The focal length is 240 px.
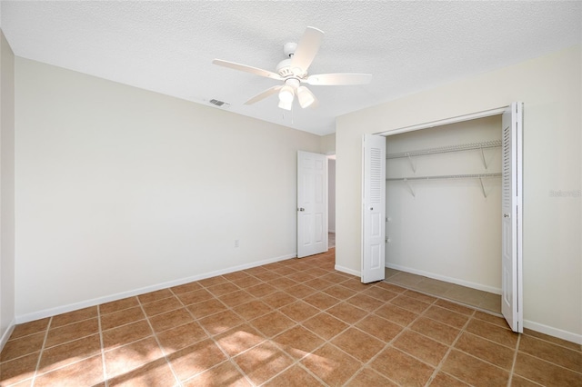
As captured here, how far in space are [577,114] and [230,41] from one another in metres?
3.20

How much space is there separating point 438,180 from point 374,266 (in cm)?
167

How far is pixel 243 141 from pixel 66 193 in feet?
8.02

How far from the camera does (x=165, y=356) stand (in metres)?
2.01

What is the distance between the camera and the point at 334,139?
17.6 ft

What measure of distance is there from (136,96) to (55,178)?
1.33 metres

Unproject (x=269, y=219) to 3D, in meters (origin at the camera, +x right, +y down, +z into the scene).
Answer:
(-0.41, 0.50, 4.65)

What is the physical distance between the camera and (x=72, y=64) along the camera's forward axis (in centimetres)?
259

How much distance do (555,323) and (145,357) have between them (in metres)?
3.69

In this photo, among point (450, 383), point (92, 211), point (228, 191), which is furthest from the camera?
point (228, 191)

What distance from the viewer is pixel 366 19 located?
6.23ft

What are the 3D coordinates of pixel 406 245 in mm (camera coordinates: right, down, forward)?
(1972, 889, 4129)

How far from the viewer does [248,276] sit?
3902mm

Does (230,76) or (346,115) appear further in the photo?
(346,115)

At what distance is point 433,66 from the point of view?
2594 mm

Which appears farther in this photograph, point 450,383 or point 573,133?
point 573,133

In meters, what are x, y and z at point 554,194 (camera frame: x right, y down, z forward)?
(2.49, 0.01, 2.30)

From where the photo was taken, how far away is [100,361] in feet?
6.43

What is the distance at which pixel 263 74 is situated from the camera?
6.51 ft

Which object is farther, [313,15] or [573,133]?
[573,133]

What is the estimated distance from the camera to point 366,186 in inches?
141

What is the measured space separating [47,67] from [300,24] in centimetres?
275

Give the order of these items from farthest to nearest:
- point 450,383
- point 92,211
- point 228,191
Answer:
point 228,191, point 92,211, point 450,383
